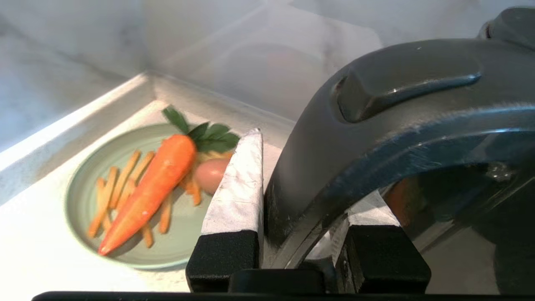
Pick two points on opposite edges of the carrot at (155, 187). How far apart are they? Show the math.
Real size ≈ 13.6 cm
Edge pixels: (121, 244), (189, 135)
Size in pixels = √((189 - 121)² + (244 - 135)²) = 128 px
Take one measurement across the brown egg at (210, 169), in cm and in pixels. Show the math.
Real size ≈ 3.9 cm
Edge pixels: (201, 189), (216, 158)
Size in pixels = √((216 - 201)² + (189 - 158)²) = 34 px
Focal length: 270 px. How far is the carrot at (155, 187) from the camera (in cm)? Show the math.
Distance from the camera = focal length · real size / size in pixels = 270 · 13.6 / 128 = 28.7 cm
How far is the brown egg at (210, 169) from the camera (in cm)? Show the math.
Distance from the camera = focal length · real size / size in pixels = 270 · 3.9 / 34 = 31.0 cm
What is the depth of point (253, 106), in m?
0.39
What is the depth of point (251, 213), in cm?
8.9
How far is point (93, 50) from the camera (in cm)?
33.9
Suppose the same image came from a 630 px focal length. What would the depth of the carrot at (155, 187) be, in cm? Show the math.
Distance from the camera = focal length · real size / size in pixels = 630 · 13.6 / 128 = 66.9 cm
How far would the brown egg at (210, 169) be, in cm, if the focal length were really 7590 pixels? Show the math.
Distance from the camera = focal length · real size / size in pixels = 7590 · 3.9 / 34 = 870.6 cm
